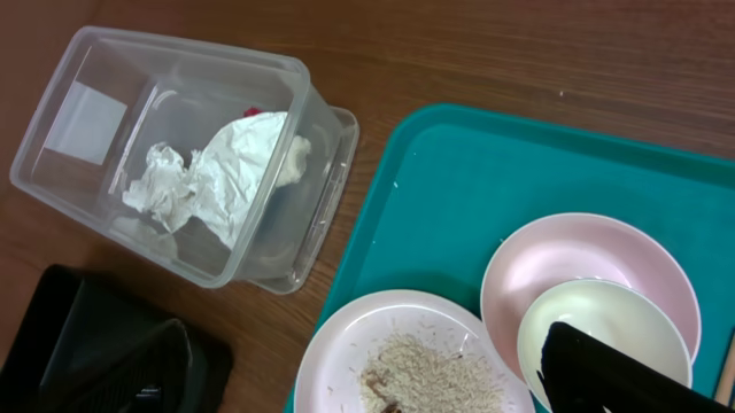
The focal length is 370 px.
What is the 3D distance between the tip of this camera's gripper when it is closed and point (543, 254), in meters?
0.209

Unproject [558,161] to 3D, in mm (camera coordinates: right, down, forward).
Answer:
(156, -35, 297)

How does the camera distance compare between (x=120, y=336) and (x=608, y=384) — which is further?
(x=120, y=336)

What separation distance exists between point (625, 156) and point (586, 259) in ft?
0.284

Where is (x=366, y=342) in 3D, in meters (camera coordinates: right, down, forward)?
(0.002, 0.116, 0.312)

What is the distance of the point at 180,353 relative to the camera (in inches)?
3.63

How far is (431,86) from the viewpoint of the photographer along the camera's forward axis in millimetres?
355

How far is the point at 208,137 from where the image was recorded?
0.439m

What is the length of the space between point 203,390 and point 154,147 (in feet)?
0.911

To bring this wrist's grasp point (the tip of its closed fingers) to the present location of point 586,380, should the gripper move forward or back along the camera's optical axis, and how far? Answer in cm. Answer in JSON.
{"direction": "back", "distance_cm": 1.8}

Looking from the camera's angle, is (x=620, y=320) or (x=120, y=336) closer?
(x=620, y=320)

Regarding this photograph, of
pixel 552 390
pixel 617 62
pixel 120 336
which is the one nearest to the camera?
pixel 552 390

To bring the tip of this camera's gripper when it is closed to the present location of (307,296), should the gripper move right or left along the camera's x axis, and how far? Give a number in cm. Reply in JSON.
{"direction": "left", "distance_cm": 5.4}

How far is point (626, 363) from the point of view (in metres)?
0.070

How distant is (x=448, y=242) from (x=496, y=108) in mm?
126

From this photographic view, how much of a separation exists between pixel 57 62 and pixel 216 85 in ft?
1.239

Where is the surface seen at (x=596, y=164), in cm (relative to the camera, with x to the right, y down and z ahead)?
(18.0, -3.1, 28.7)

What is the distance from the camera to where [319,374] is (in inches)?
12.49

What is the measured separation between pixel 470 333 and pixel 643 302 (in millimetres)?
126

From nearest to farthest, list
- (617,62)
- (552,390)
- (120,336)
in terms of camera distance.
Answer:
(552,390)
(617,62)
(120,336)

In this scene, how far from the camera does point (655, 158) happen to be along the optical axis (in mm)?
268

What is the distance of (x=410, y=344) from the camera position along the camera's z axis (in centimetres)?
29.9

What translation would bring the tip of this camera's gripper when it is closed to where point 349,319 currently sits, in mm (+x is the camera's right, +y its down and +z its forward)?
(-12, 63, 222)

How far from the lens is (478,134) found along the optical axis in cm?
32.5

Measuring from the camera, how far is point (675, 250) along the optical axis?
0.257 m

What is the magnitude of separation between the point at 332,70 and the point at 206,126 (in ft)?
0.553

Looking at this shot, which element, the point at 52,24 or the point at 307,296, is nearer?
the point at 307,296
